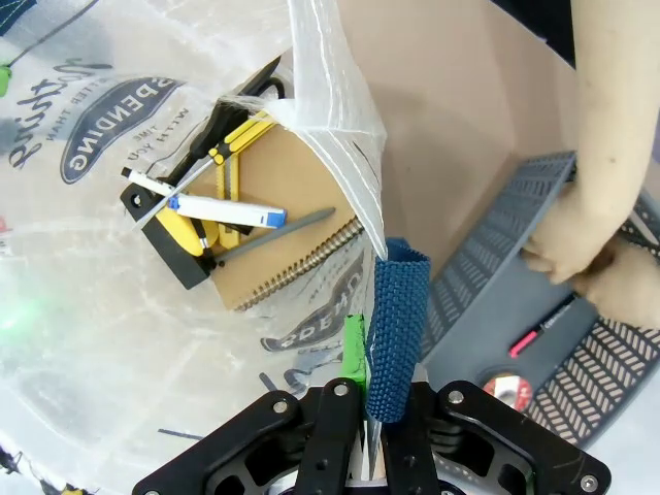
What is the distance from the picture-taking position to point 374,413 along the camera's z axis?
89mm

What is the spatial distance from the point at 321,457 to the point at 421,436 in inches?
0.96

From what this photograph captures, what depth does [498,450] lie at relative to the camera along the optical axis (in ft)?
0.254

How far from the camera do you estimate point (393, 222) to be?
25.8 cm

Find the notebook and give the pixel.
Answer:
[299, 184]

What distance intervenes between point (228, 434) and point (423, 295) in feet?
0.196

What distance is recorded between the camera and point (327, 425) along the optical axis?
8.8 centimetres

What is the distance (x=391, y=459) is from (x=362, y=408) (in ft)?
0.073

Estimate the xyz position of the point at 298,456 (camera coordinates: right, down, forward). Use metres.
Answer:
(-0.007, 0.055, 0.096)

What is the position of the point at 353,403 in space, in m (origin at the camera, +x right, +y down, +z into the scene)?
(0.008, 0.039, 0.096)

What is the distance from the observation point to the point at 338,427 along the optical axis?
8.7 centimetres

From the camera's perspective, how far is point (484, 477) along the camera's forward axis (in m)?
0.084

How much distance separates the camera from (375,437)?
8.8 cm

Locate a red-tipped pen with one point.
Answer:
(541, 328)

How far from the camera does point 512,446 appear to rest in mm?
75
